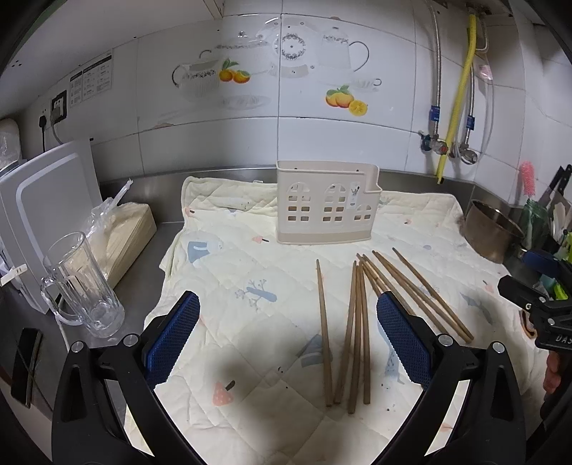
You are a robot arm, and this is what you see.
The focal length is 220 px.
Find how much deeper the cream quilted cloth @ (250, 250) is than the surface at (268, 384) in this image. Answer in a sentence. The cream quilted cloth @ (250, 250) is 19.7 cm farther back.
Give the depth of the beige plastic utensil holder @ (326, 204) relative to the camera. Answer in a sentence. It's about 37.1 cm away.
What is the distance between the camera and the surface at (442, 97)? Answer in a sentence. The depth is 39.1 cm.
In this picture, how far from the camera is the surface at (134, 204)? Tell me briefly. 40.8 cm, roughly.
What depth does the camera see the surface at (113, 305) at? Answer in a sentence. Its depth is about 22.9 cm.
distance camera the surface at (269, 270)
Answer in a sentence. The depth is 34.6 cm.
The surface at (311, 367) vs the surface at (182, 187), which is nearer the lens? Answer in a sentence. The surface at (311, 367) is closer to the camera.
